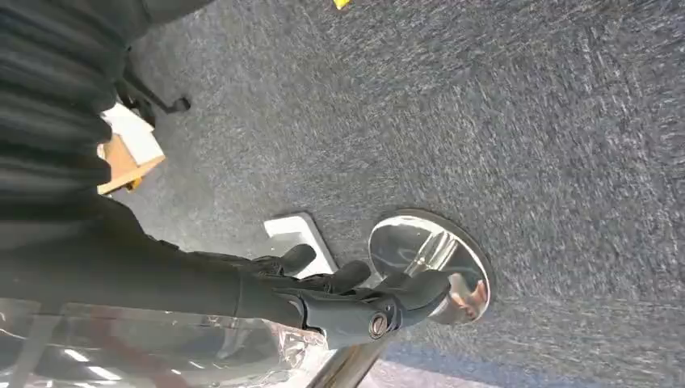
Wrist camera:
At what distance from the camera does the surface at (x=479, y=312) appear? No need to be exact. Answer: 81 centimetres
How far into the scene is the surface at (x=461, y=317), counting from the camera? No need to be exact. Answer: 86 centimetres
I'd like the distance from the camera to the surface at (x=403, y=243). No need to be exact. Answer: 86 centimetres
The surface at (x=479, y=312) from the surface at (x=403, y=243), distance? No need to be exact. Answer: 24 centimetres
